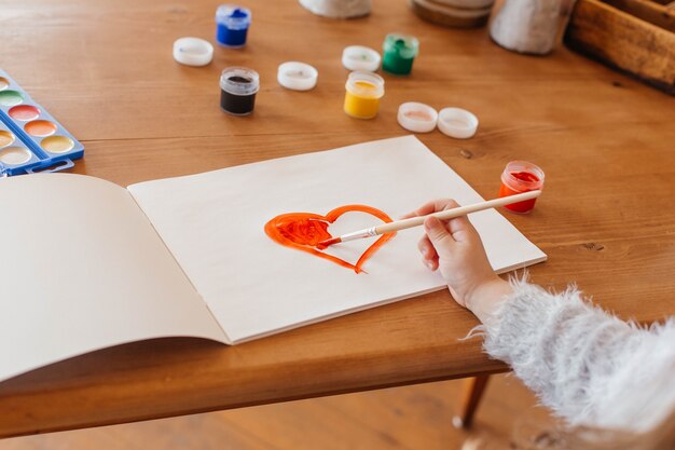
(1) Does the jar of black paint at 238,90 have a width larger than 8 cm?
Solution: No
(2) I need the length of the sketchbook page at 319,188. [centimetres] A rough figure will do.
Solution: 25 cm
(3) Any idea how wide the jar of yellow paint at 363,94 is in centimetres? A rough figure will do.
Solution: 3 cm
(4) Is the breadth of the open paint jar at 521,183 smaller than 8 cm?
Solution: Yes
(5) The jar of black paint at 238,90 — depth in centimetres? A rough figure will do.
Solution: 99 cm
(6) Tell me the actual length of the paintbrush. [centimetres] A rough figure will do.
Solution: 17 cm
